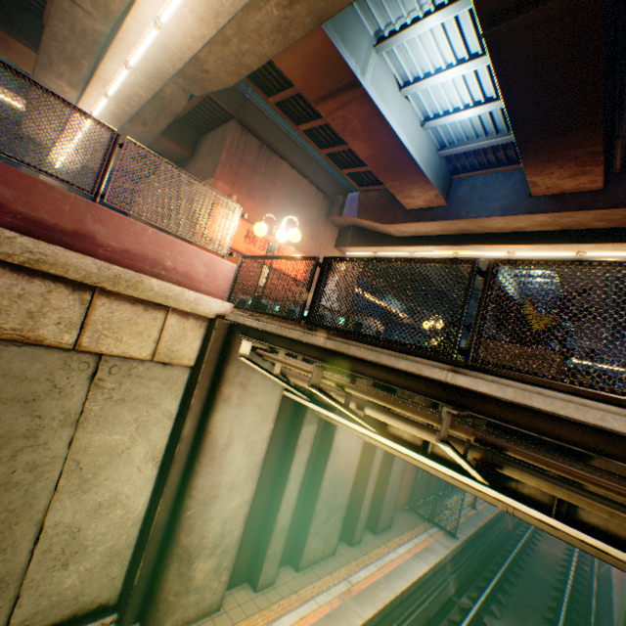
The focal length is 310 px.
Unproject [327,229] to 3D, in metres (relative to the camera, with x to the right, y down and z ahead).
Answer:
(0.92, -5.40, 20.20)

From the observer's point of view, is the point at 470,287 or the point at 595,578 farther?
the point at 595,578

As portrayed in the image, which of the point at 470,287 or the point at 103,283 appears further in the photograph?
the point at 103,283

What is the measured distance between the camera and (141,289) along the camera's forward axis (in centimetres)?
532

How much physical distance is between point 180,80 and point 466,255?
14.6 metres

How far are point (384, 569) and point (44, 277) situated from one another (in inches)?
450

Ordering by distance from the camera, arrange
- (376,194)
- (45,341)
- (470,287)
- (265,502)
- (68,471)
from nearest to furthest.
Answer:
(470,287) → (45,341) → (68,471) → (265,502) → (376,194)

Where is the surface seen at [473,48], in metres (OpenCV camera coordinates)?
(4.70, -7.73, 9.15)

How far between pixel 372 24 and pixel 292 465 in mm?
12589

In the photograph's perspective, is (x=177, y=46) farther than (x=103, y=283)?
Yes

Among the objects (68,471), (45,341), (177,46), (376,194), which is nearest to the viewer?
(45,341)

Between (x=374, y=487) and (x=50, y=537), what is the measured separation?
8798 millimetres

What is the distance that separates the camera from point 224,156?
1470 cm

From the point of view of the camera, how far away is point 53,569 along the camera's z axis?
16.8 feet

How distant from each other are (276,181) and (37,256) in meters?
14.2

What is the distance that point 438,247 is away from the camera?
52.9 feet

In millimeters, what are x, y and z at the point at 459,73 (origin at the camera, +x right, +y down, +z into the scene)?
(4493, -7348, 9617)

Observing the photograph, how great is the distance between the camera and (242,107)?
1507 cm

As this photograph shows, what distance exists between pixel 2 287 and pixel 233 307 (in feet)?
11.2

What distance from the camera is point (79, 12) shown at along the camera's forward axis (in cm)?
988

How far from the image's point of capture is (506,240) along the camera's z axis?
13.9 m

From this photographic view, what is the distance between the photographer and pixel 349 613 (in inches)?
296

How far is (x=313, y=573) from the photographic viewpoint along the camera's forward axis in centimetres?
847
